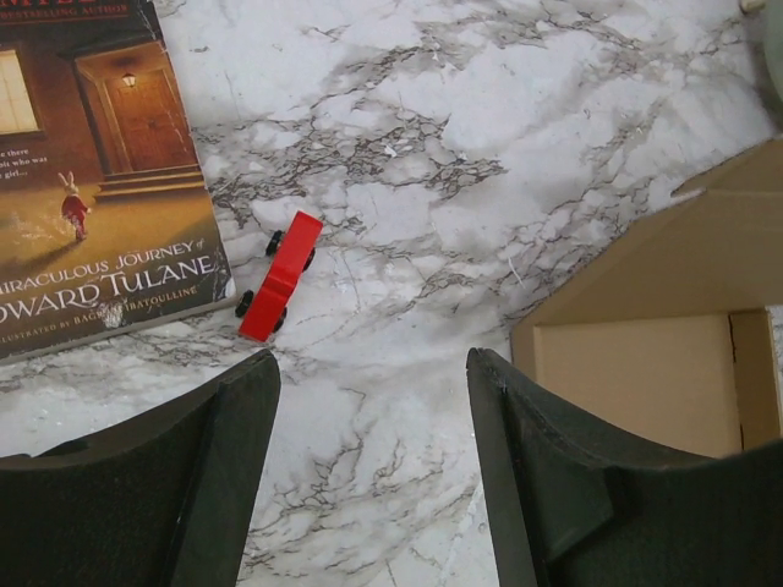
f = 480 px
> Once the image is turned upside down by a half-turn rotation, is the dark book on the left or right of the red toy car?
right
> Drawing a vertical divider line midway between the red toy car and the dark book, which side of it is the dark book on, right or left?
left
